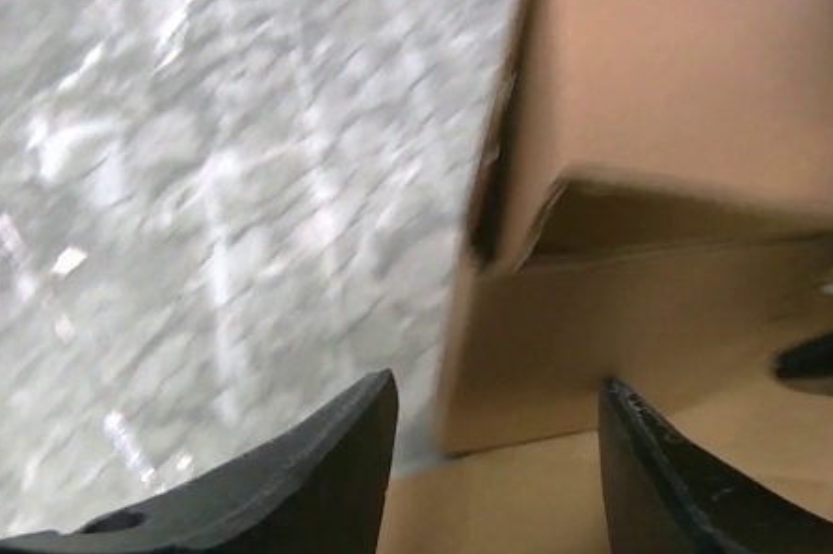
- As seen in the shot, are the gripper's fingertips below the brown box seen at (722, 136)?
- Yes
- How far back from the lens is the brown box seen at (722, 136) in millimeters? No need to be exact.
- About 92 mm
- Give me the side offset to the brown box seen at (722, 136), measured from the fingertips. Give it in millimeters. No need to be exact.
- Right 31 mm
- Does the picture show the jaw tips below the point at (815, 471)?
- No
